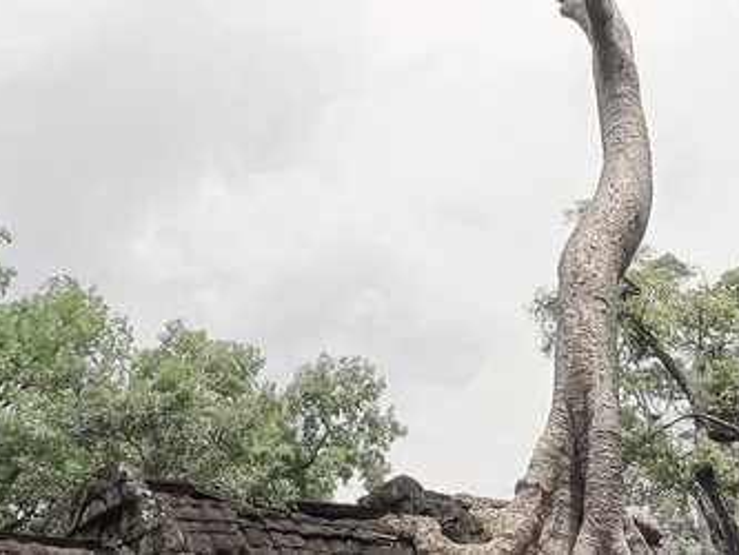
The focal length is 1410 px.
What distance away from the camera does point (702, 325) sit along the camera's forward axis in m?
24.8

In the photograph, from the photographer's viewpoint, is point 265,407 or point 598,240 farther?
point 265,407

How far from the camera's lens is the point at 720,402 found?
79.2 ft

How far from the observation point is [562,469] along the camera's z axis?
7.29 m

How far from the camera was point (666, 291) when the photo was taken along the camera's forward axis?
2469 cm

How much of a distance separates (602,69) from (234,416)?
15326 millimetres

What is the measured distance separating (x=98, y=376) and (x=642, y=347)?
376 inches

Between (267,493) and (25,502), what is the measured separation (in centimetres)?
385

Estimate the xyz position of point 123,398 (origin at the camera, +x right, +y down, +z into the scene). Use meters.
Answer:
(-3.89, 1.92, 22.86)

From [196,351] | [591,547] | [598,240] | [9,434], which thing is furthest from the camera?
[196,351]

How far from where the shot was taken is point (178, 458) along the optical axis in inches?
900

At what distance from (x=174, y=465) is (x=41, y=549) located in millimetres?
13827

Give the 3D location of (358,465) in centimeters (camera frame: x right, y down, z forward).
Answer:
(-19, 346, 2618)

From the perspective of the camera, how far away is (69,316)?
82.0ft

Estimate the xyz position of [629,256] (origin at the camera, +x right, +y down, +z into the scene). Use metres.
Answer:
(1.56, -0.13, 8.39)

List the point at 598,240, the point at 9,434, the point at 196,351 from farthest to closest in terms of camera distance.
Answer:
1. the point at 196,351
2. the point at 9,434
3. the point at 598,240

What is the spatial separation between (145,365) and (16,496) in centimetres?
416

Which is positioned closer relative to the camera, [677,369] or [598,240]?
[598,240]

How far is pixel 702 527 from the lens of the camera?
27.5 m

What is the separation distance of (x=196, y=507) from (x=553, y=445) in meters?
2.45

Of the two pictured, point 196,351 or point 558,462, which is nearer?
point 558,462

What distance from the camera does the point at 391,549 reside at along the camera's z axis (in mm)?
8713

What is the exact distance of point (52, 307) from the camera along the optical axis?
81.2ft
